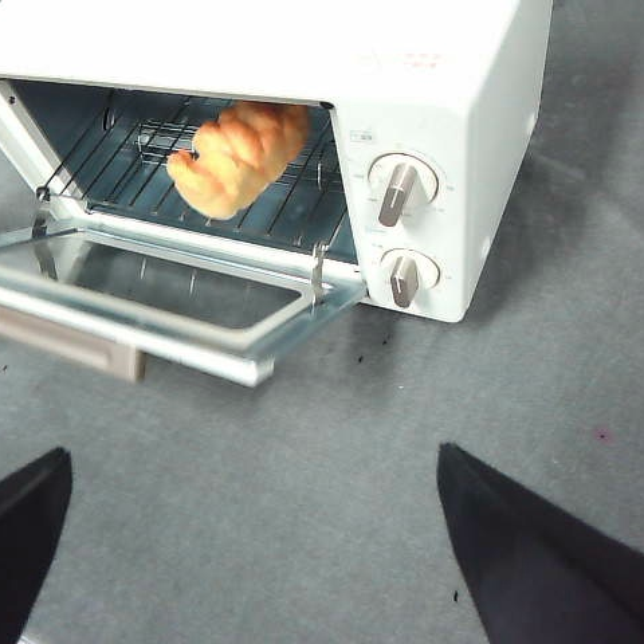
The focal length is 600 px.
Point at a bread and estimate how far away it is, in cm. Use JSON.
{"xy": [236, 153], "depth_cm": 37.7}
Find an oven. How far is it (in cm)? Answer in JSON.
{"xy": [444, 81], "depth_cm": 27.7}
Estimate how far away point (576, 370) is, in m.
0.393
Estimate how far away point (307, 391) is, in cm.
43.3
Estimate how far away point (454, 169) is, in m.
0.298
